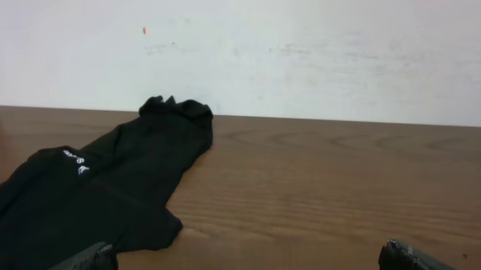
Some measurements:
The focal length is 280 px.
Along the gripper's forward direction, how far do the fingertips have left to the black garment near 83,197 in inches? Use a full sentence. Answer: Looking down the gripper's axis, the fingertips are behind the black garment near 83,197 by 8.5 in.
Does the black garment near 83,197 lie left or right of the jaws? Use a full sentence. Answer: The lateral correction needed for the black garment near 83,197 is to the left.
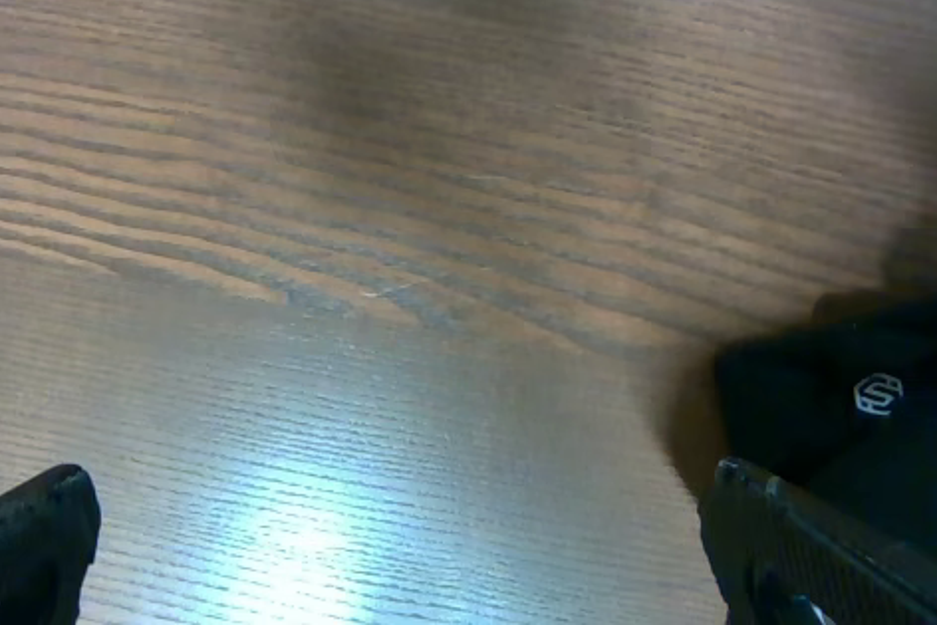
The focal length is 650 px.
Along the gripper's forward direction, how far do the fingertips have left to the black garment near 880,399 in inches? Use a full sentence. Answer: Looking down the gripper's axis, the fingertips are behind the black garment near 880,399 by 5.9 in.
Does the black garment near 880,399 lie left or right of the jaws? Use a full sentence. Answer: The lateral correction needed for the black garment near 880,399 is to the right.
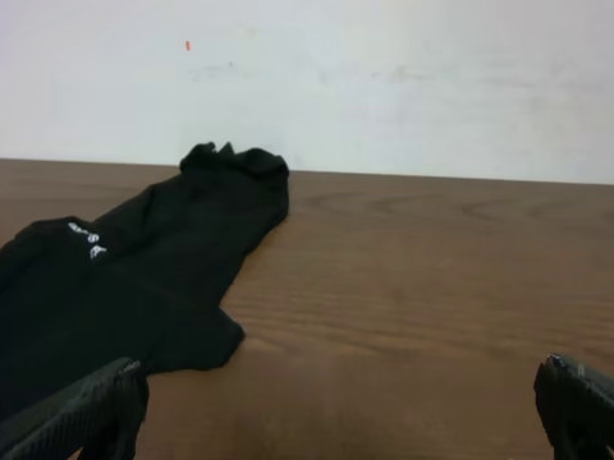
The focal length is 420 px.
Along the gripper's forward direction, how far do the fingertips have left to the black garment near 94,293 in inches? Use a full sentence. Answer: Looking down the gripper's axis, the fingertips are behind the black garment near 94,293 by 8.5 in.
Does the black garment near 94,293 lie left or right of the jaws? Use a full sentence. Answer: The lateral correction needed for the black garment near 94,293 is to the left.
